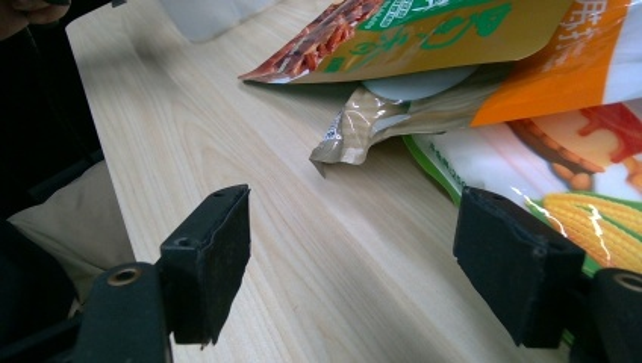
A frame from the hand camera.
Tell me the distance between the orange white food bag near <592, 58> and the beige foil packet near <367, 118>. 10 cm
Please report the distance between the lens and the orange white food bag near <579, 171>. 11 cm
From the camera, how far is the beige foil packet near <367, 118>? 18 cm
